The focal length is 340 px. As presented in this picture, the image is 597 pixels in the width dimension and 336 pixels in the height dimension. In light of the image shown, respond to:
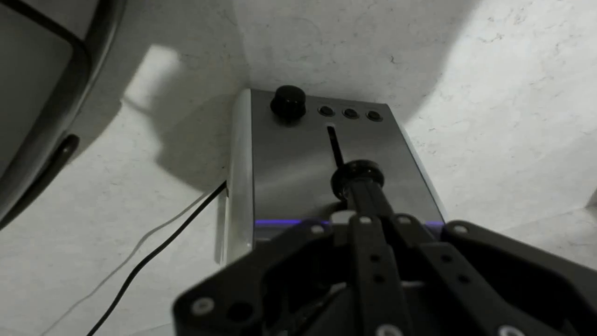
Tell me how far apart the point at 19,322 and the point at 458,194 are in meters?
0.770

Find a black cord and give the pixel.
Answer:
(154, 254)

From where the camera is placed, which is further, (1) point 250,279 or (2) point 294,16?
(2) point 294,16

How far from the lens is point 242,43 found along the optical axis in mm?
293

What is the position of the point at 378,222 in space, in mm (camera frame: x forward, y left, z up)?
(128, -29, -20)

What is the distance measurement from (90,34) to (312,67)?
0.724 ft

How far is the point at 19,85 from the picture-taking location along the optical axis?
112 mm

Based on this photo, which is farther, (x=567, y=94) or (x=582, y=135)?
(x=582, y=135)

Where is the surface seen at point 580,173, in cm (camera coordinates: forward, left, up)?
(47.7, -39.0, -0.5)

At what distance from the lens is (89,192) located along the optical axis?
1.315ft

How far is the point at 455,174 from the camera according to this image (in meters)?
0.452

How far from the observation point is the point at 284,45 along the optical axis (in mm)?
298

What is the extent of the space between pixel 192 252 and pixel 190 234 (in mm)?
48

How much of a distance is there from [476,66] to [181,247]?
44.3 cm

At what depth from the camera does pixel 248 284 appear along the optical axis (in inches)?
3.67

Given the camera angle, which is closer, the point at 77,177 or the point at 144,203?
the point at 77,177

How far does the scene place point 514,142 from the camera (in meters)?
0.420

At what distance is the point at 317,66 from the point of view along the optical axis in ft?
1.037
